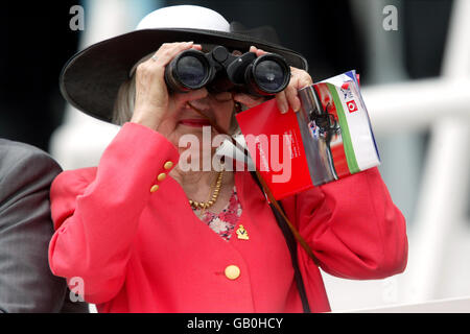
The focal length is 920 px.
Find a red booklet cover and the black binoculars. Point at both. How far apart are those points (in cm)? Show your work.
Red booklet cover: pixel (311, 137), depth ≈ 139.6 cm
Black binoculars: pixel (228, 72), depth ≈ 139.4 cm
Offset across the image ≈ 16.0 cm
Depth offset = 139.6 - 139.4 = 0.2 cm
Straight-line distance = √(offset across the image² + depth offset²) = √(16.0² + 0.2²) = 16.0 cm
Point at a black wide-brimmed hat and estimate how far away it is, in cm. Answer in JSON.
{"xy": [149, 34], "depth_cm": 143.1}
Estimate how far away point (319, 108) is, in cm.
139.6
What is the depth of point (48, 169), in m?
1.440
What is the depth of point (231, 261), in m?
1.383
